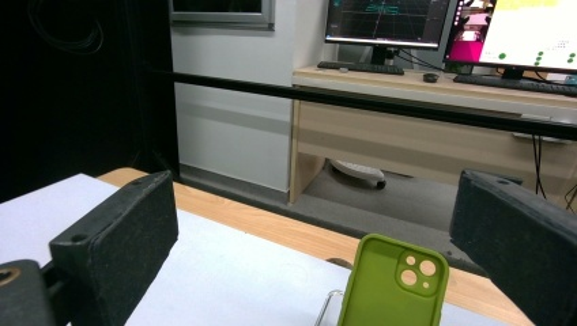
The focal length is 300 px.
how far away is the case at <395, 281> from the camera in this shot
(in cm)
roughly 26 centimetres
Estimate the real-world distance between the surface at <125, 269> and the case at <395, 281>. (in cm)
roughly 24 centimetres
Looking at this photo, what's the depth of the surface at <304, 122>, in cm?
roughly 149 centimetres
depth of the surface at <85, 63>
(in cm)
roughly 131 centimetres
From where the camera stands, is the surface at <68, 65> or the surface at <125, 269> closer?
the surface at <125, 269>
